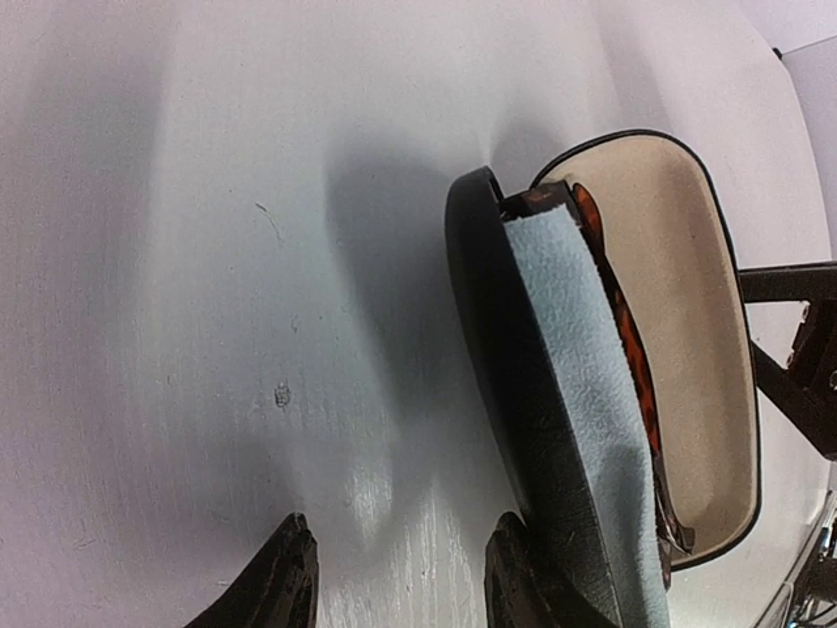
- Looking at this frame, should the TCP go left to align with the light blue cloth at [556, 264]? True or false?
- False
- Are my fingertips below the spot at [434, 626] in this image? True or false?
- False
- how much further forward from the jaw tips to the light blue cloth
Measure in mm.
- 7 millimeters
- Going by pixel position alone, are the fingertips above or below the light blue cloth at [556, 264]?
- Below
